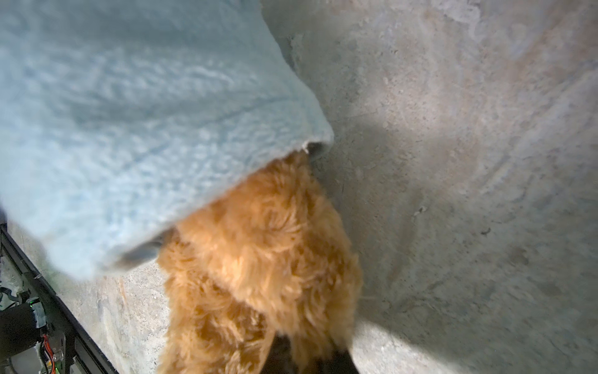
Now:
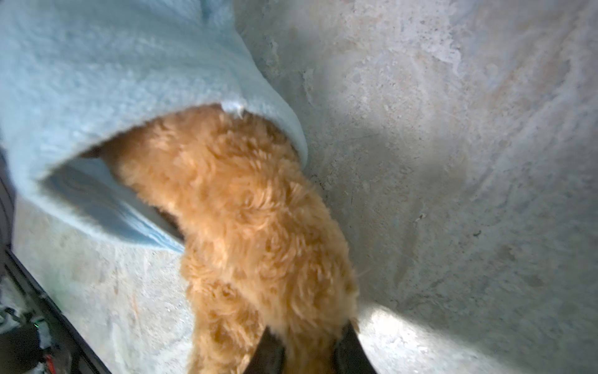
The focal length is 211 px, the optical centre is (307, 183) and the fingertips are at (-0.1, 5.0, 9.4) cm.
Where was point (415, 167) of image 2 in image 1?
[416, 153]
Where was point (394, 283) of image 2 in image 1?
[387, 283]
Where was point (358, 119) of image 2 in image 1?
[352, 94]
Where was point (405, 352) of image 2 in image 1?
[396, 356]
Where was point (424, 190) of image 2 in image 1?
[426, 179]
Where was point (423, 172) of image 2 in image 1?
[425, 158]
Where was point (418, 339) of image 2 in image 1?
[411, 344]
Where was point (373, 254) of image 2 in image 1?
[365, 250]
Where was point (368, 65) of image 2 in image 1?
[366, 29]
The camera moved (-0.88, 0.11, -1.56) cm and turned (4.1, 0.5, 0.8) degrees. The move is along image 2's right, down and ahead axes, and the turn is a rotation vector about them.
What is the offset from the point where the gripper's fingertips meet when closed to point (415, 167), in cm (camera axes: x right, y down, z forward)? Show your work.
Same point in image 1: (416, 153)
Lens distortion: small
With the camera's turn undone = (416, 153) rotated by (-4.1, -0.5, -0.8) degrees = (413, 167)
Disparity in x = 413 − 415 = -2 px, too small to triangulate
Depth by eye ≈ 11.3 cm
Right of the camera = (x − centre x) × depth ÷ focal length = (415 − 307) × 11.3 ÷ 211 = 5.8 cm
Down from the camera = (y − centre y) × depth ÷ focal length = (167 − 183) × 11.3 ÷ 211 = -0.9 cm
From the fingertips = (right, down, depth) − fingertips = (5.8, -0.9, 11.3) − (-0.1, 5.0, 9.4) = (5.9, -5.9, 1.9) cm
Between the fingers? no
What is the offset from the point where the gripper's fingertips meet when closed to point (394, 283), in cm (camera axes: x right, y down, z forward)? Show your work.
Same point in image 1: (387, 283)
Lens distortion: small
With the camera's turn undone = (387, 283) rotated by (-4.1, -0.5, -0.8) degrees = (389, 301)
Disparity in y = 301 − 283 = 18 px
Pixels from centre = 301 − 183 = 118 px
Depth = (focal length × move down − pixels from centre × move ahead) ÷ disparity = (211 × 0.11 − 118 × (-1.56)) ÷ 18 = (23.21 − (-184.08)) ÷ 18 = 207.29 ÷ 18 = 11.5 cm
Right of the camera ≈ 4.7 cm
Down from the camera ≈ 5.1 cm
From the fingertips = (right, down, depth) − fingertips = (4.7, 5.1, 11.5) − (-0.1, 5.0, 9.4) = (4.8, 0.1, 2.1) cm
Between the fingers? no
